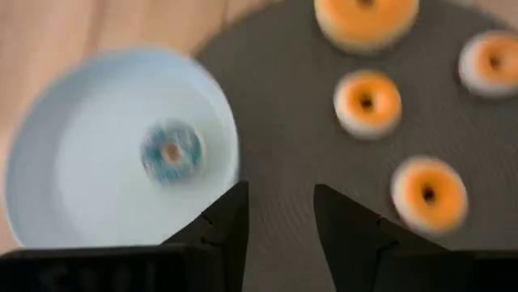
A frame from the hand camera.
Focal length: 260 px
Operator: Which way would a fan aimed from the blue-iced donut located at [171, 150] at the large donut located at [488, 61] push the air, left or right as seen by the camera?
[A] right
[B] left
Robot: [A]
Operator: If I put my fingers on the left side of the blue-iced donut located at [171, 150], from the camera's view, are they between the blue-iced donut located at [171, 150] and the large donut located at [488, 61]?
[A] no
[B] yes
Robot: [A]
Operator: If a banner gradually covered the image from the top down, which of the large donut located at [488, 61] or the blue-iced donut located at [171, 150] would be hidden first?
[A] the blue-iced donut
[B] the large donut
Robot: [B]
